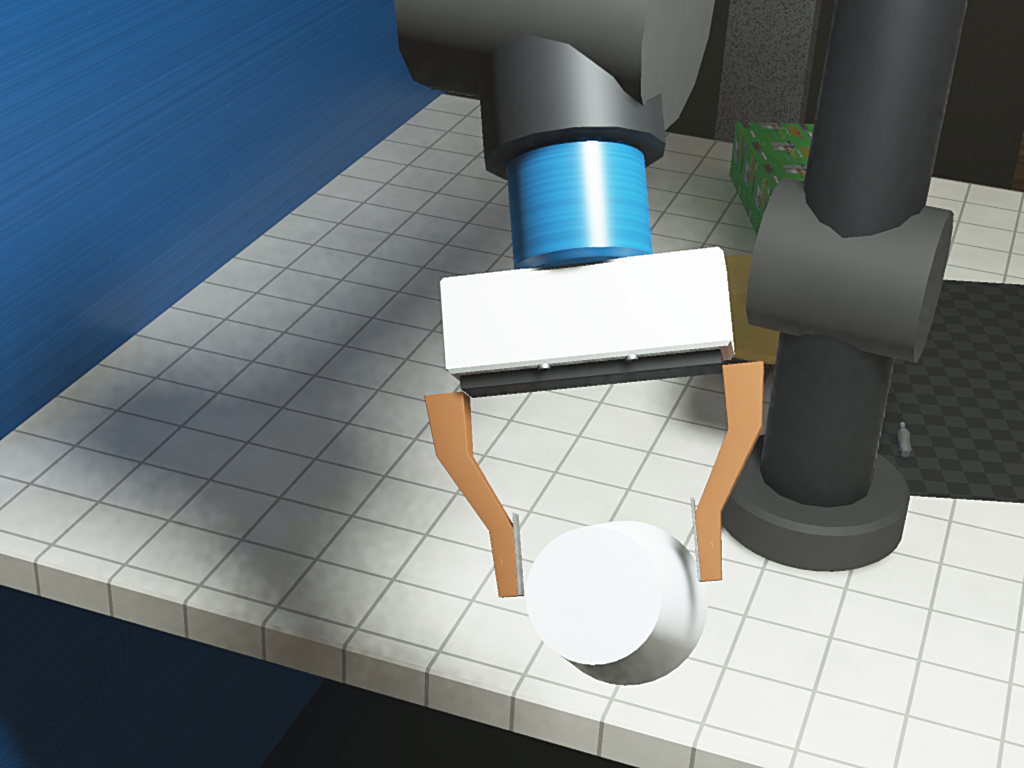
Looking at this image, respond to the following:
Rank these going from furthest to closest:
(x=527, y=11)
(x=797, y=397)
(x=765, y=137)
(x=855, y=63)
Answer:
(x=765, y=137) → (x=797, y=397) → (x=855, y=63) → (x=527, y=11)

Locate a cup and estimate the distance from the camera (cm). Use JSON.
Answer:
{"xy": [618, 601], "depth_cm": 55.2}

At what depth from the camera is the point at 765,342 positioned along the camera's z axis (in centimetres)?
129.2

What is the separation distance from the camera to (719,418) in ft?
3.91

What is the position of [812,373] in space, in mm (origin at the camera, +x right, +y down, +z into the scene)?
(187, -7, 987)

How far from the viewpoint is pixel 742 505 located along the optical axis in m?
1.03

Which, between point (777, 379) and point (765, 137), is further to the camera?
point (765, 137)

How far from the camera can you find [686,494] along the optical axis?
1.10 metres

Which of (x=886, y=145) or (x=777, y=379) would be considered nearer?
(x=886, y=145)

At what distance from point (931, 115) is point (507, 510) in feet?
1.24

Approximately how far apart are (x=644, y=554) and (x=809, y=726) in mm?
389

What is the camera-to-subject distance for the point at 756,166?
58.73 inches

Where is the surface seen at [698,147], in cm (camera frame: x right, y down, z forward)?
(19.8, -25.1, 168.2)

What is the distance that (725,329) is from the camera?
59.8 cm

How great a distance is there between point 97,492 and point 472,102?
2.748ft

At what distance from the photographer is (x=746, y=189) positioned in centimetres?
153.4

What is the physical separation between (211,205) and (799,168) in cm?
54.5

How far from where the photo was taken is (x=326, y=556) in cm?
101.6
